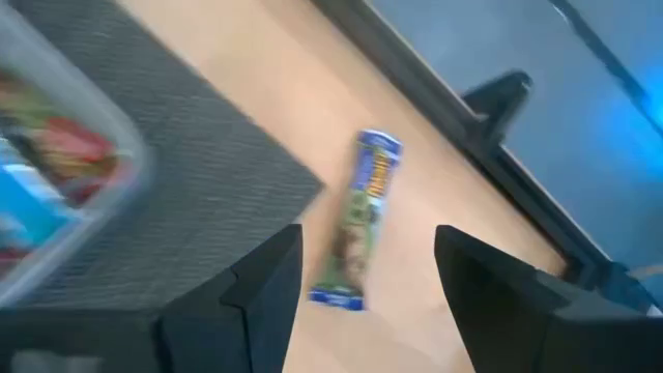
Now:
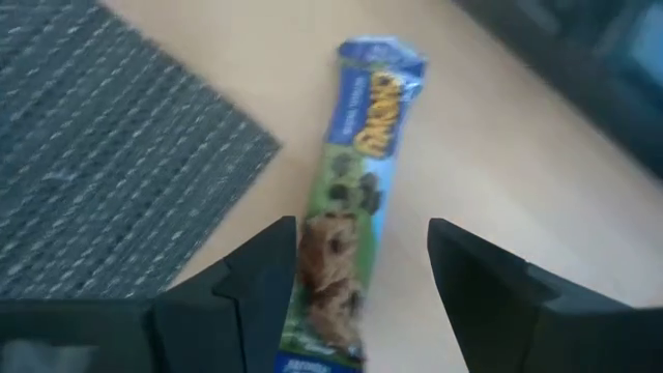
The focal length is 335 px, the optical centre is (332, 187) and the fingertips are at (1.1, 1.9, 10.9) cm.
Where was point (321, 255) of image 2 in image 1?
[346, 242]
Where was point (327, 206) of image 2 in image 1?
[350, 219]
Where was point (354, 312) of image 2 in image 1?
[361, 271]
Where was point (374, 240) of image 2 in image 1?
[374, 237]
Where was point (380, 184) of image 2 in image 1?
[378, 210]
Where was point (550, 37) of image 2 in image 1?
[463, 137]
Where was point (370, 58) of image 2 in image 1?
[373, 143]
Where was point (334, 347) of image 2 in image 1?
[352, 288]
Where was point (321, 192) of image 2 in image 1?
[347, 212]
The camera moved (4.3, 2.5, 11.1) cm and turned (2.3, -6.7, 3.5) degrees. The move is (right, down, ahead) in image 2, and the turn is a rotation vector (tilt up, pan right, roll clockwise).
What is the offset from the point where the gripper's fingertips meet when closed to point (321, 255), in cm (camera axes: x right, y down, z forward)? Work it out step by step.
Same point in image 1: (346, 242)
Lens distortion: small
Corrected for the turn = (346, 242) rotated by (-2.3, 6.7, -3.5) degrees = (390, 255)
Shift in x = 390 - 321 = 69 px
Pixels from centre = 390 - 332 = 58 px
Depth = (focal length * move right - pixels from centre * move ahead) / shift = (335 * 4.3 - 58 * 11.1) / 69 = (1440.5 - 643.8) / 69 = 796.7 / 69 = 11.5 cm
Right of the camera = (x - centre x) * depth / focal length = (321 - 332) * 11.5 / 335 = -0.4 cm
Down from the camera = (y - centre y) * depth / focal length = (255 - 187) * 11.5 / 335 = 2.3 cm
Offset = (right, down, depth) - fingertips = (-0.4, 2.3, 11.5) - (1.1, 1.9, 10.9) = (-1.5, 0.4, 0.6) cm
Between the fingers? yes
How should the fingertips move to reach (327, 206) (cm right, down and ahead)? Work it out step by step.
Same point in image 1: (350, 219)
Lens distortion: small
Corrected for the turn = (350, 219) rotated by (-2.3, 6.7, -3.5) degrees = (392, 231)
Shift in x = 392 - 327 = 65 px
Pixels from centre = 392 - 332 = 60 px
Depth = (focal length * move right - pixels from centre * move ahead) / shift = (335 * 4.3 - 60 * 11.1) / 65 = (1440.5 - 666) / 65 = 774.5 / 65 = 11.9 cm
Right of the camera = (x - centre x) * depth / focal length = (327 - 332) * 11.9 / 335 = -0.2 cm
Down from the camera = (y - centre y) * depth / focal length = (206 - 187) * 11.9 / 335 = 0.7 cm
Offset = (right, down, depth) - fingertips = (-0.2, 0.7, 11.9) - (1.1, 1.9, 10.9) = (-1.3, -1.2, 1.0) cm
Between the fingers? maybe
